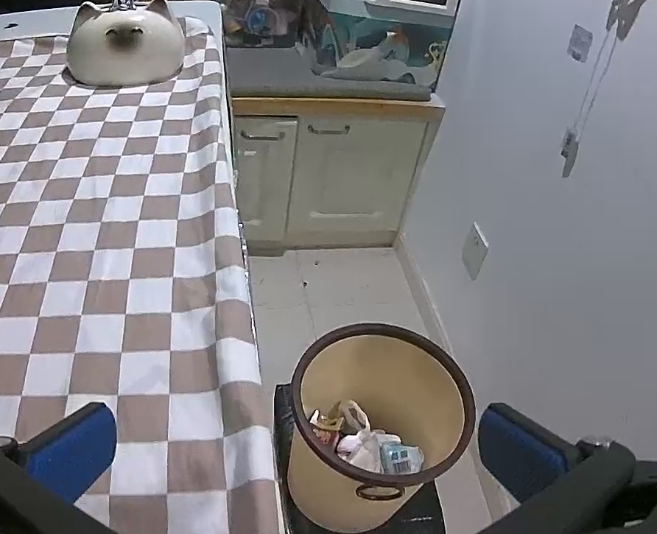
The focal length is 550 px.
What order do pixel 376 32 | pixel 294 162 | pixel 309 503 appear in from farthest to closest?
pixel 294 162 > pixel 376 32 > pixel 309 503

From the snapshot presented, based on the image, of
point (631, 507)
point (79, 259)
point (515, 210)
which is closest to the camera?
point (631, 507)

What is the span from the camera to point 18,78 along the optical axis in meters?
0.71

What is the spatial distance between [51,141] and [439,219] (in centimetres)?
103.0

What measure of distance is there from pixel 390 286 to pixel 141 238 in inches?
45.11

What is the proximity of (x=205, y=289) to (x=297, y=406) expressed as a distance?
0.871 feet

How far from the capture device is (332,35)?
4.017ft

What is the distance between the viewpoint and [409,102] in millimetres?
1329

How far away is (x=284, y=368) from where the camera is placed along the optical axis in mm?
1325

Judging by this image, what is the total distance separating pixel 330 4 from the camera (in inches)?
46.47

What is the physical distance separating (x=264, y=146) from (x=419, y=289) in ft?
1.90

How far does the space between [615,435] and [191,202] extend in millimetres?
724

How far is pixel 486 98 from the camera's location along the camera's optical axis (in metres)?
1.14

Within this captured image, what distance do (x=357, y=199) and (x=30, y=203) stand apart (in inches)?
43.68

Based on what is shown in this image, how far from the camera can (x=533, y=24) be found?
3.066 ft

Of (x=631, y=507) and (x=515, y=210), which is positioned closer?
(x=631, y=507)

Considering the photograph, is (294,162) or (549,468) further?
(294,162)

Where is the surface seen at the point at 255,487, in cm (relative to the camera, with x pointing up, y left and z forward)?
(-14.0, 4.5, 32.7)

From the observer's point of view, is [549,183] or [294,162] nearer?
[549,183]

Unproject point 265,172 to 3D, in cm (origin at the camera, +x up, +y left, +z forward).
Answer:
(24.2, 16.1, 139.5)

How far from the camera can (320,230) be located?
62.57 inches

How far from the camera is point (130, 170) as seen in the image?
22.60 inches

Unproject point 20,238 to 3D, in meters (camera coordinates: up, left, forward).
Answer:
(0.029, 0.297, 0.474)
